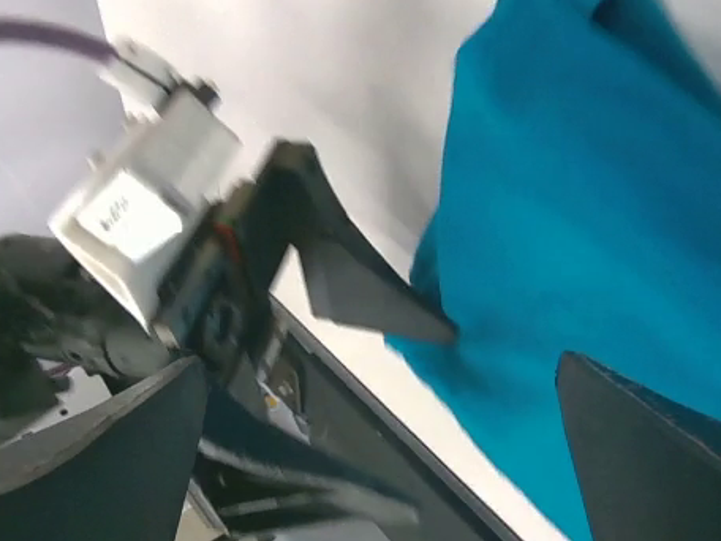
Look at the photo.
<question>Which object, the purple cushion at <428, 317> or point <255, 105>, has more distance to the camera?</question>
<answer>The camera can't see the purple cushion from here.</answer>
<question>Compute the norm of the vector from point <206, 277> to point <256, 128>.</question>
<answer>around 212 mm</answer>
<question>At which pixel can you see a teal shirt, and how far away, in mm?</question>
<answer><637, 257>, 197 mm</answer>
